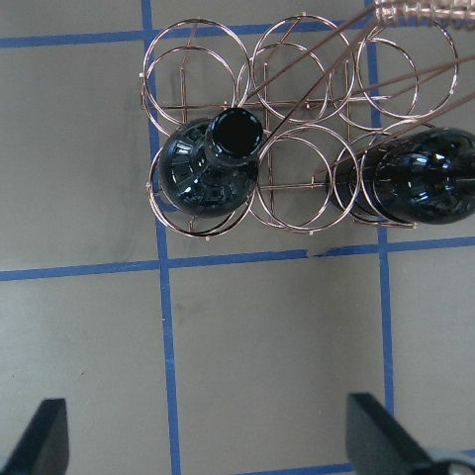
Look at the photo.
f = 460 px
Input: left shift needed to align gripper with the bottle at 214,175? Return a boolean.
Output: False
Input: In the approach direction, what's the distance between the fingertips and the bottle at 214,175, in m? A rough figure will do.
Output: 0.15 metres
